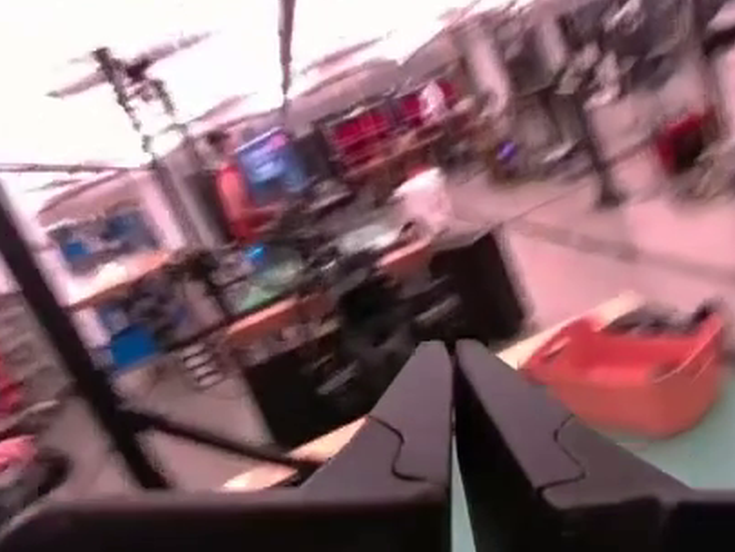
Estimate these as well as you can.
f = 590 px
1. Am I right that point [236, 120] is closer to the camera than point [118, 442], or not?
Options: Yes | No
No
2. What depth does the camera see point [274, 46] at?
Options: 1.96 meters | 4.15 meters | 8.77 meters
4.15 meters
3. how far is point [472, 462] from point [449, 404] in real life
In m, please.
0.01 meters
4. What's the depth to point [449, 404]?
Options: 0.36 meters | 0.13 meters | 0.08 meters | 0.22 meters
0.08 meters
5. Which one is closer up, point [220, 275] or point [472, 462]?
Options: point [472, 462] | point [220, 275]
point [472, 462]
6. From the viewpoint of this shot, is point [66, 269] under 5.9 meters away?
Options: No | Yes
Yes
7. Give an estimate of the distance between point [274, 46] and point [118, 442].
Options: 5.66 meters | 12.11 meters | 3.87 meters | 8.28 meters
3.87 meters
